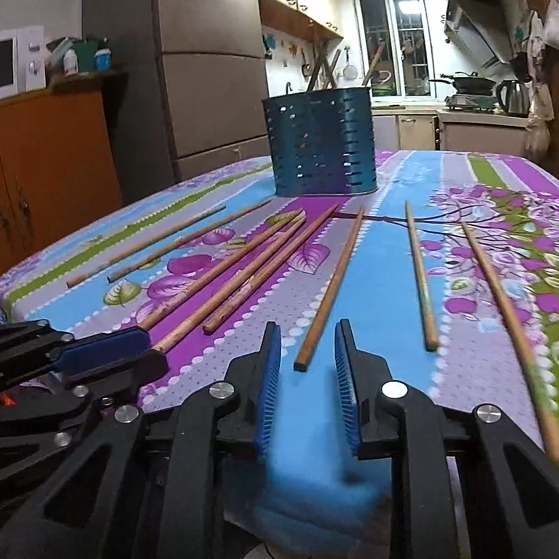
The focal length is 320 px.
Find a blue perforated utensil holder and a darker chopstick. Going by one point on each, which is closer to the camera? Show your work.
Blue perforated utensil holder: at (321, 144), depth ≈ 38.9 cm
Darker chopstick: at (332, 289), depth ≈ 19.7 cm
Compare the depths: 19.7 < 38.9
Closer to the camera: darker chopstick
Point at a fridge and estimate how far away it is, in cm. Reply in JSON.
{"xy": [204, 25], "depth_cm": 86.3}
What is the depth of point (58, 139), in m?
0.711
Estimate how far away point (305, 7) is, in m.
1.999
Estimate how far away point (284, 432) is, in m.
0.109
